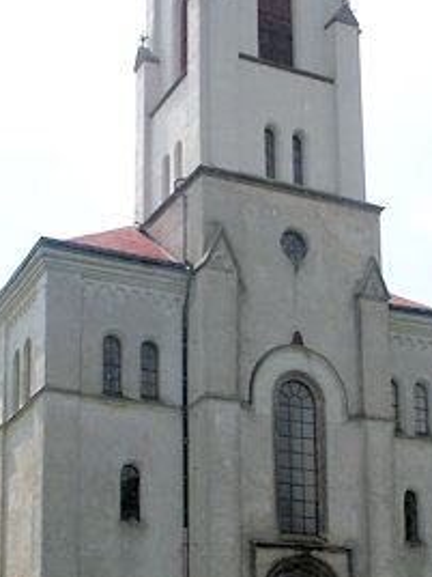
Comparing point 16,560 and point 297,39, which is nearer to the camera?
point 16,560

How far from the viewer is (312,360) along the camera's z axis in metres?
35.2

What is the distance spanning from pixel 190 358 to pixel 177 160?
7.01 m

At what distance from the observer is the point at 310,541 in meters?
33.6

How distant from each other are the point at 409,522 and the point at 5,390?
12.3m

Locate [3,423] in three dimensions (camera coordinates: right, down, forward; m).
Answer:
(-5.95, 3.72, 35.34)

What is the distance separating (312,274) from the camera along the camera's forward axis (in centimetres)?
3590

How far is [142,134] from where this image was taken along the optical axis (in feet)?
133

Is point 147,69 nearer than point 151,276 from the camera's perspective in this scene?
No

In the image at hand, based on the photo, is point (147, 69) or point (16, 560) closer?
point (16, 560)

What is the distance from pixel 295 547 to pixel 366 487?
2.92m

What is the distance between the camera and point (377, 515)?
34.7 meters

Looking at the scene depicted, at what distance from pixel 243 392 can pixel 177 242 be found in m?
5.00

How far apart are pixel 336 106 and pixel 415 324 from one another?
7.14 metres

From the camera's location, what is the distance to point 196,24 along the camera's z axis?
37.0 m

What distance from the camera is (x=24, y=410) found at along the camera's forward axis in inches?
1322

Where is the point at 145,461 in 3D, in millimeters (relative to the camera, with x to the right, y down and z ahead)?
(-1827, 4422, 32672)

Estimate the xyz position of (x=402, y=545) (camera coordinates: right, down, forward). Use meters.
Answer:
(5.33, 7.26, 36.29)

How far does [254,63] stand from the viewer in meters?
37.6

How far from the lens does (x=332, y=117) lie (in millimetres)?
38346

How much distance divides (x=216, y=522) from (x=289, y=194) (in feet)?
31.8
